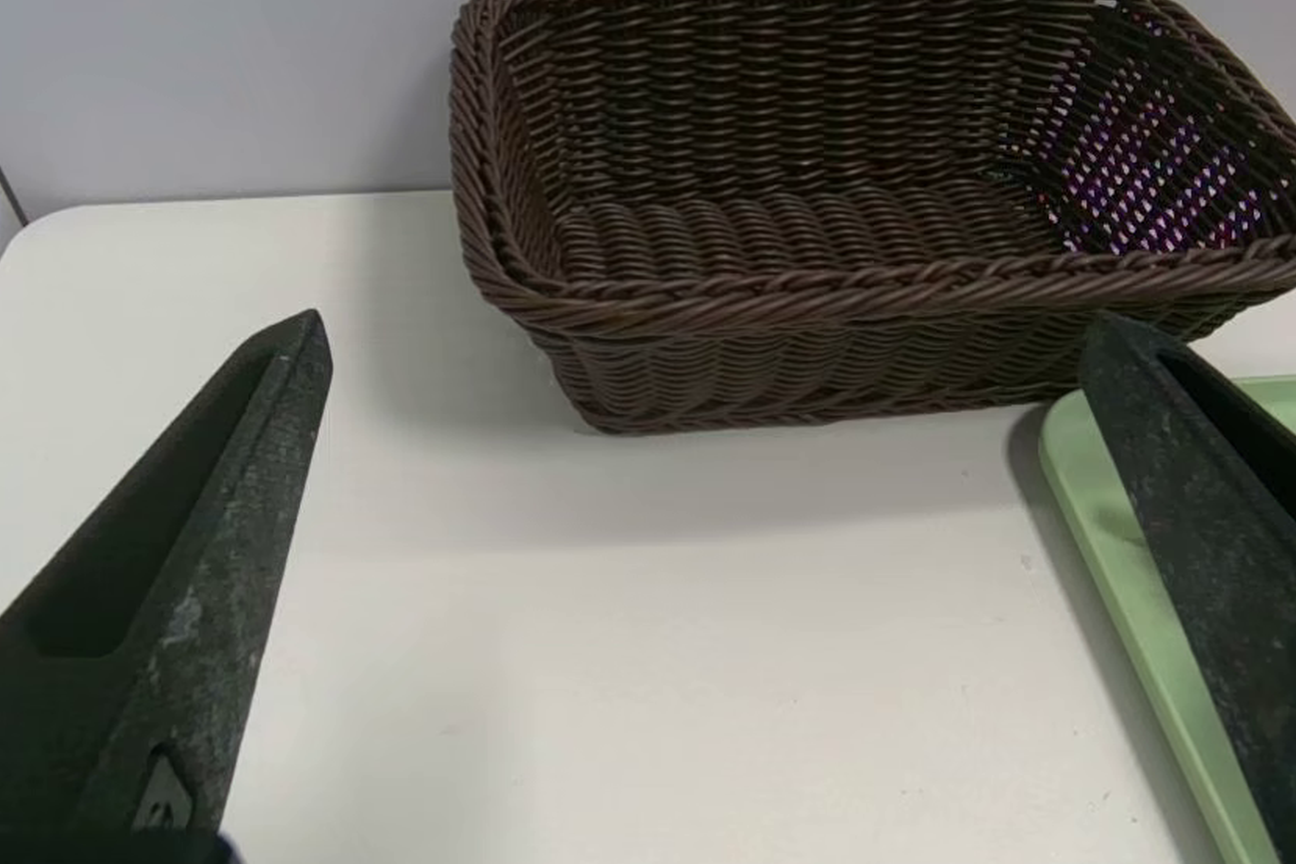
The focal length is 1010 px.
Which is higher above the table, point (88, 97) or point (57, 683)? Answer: point (57, 683)
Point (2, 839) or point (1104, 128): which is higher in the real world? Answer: point (2, 839)
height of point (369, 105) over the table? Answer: approx. 4.9 centimetres
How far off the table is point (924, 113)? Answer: approx. 4.5 centimetres
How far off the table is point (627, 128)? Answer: approx. 4.6 centimetres
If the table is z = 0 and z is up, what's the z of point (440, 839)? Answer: approx. 0.0 centimetres
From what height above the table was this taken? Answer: approx. 30.0 centimetres
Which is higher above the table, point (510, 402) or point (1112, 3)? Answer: point (1112, 3)
